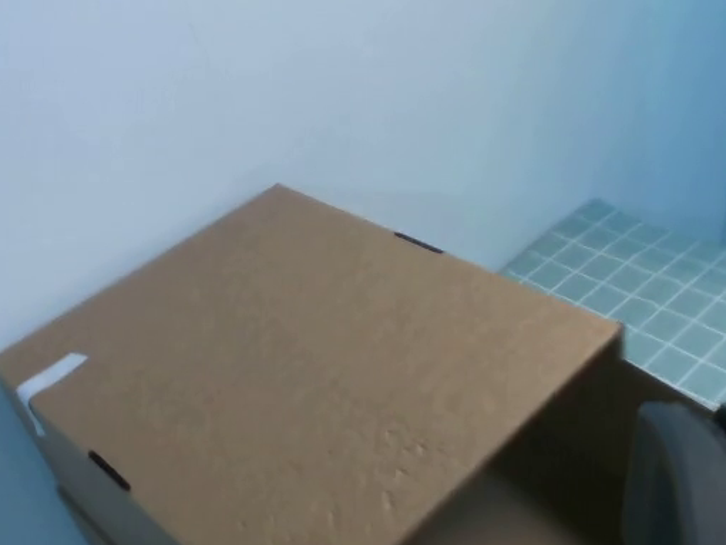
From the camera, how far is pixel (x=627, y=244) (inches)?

37.4 in

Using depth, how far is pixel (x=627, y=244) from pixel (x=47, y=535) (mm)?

644 mm

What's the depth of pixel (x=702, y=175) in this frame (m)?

1.140 m

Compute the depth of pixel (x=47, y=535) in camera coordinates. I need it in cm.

66.7 cm

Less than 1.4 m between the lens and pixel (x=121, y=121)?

yep

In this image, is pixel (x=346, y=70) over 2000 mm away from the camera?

nope

